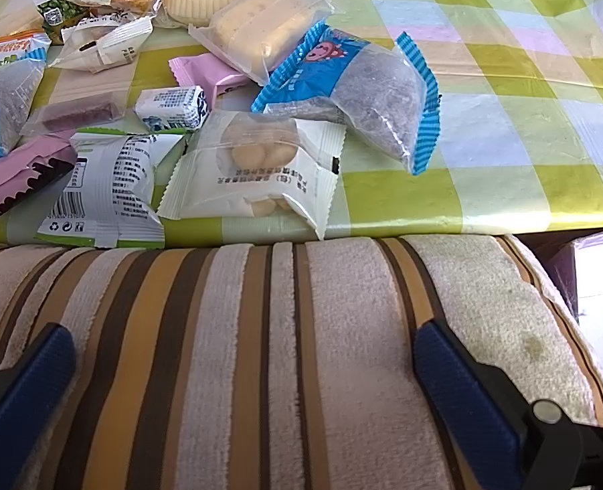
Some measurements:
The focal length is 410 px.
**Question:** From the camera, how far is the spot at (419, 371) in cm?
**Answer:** 10.6cm

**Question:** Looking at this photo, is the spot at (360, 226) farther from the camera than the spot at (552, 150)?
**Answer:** no

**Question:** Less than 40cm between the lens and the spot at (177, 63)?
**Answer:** yes

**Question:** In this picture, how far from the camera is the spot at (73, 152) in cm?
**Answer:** 18.4cm

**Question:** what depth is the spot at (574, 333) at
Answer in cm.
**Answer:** 13.0cm

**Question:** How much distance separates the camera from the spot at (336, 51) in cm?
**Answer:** 18.2cm

